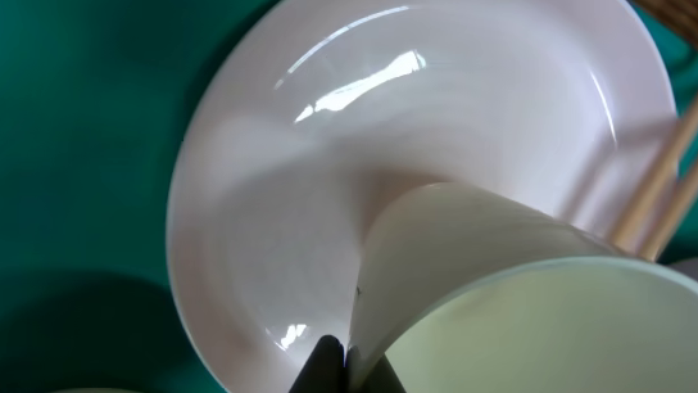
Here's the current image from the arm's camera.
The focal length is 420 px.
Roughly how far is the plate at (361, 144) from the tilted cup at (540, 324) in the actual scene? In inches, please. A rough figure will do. 3 inches.
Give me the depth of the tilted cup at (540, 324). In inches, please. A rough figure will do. 5 inches.
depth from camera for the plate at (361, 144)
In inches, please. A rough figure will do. 6 inches.
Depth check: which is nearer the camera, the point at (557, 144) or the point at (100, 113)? The point at (100, 113).
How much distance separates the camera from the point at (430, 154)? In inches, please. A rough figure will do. 6 inches.
